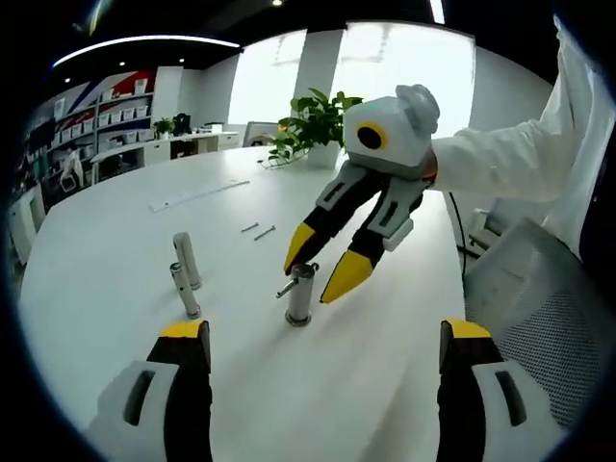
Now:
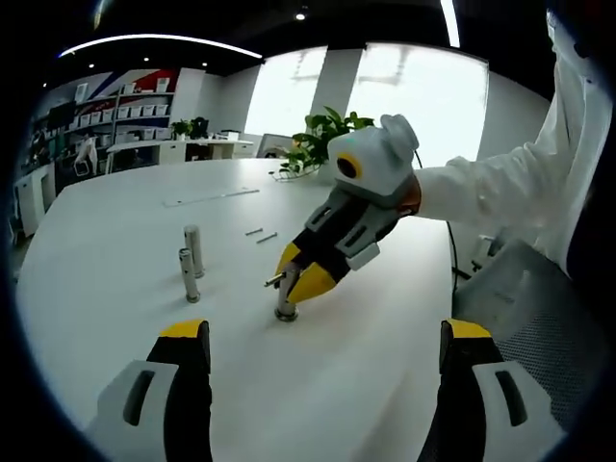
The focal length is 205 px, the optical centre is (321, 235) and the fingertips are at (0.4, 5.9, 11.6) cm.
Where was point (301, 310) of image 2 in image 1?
[314, 311]
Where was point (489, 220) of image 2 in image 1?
[499, 192]
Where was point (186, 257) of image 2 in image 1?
[179, 273]
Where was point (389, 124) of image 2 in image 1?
[408, 93]
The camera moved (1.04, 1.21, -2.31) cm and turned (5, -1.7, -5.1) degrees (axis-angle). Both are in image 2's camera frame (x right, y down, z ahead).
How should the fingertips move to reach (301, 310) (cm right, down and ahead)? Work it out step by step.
Same point in image 1: (314, 311)
Lens distortion: small
With the camera's turn undone = (314, 311) rotated by (-5, 1.7, 5.1) degrees = (312, 331)
Shift in y = 331 − 310 = 21 px
Pixels from centre = 331 − 235 = 96 px
Depth = (focal length × move down − pixels from centre × move ahead) / shift = (205 × 1.21 − 96 × (-2.31)) / 21 = (248.05 − (-221.76)) / 21 = 469.81 / 21 = 22.4 cm
Right of the camera ≈ -2.3 cm
Down from the camera ≈ 8.7 cm
From the fingertips = (right, down, depth) − fingertips = (-2.3, 8.7, 22.4) − (0.4, 5.9, 11.6) = (-2.7, 2.8, 10.8) cm
If I closed now, would that point be between the fingertips? no
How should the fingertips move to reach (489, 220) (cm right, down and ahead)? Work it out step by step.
Same point in image 1: (499, 192)
Lens distortion: too large to triangulate
Estimated depth ≈ 20.4 cm
Right of the camera ≈ 22.4 cm
Down from the camera ≈ -1.9 cm
From the fingertips = (right, down, depth) − fingertips = (22.4, -1.9, 20.4) − (0.4, 5.9, 11.6) = (22.0, -7.8, 8.8) cm
If I closed now, would that point be between the fingertips? no
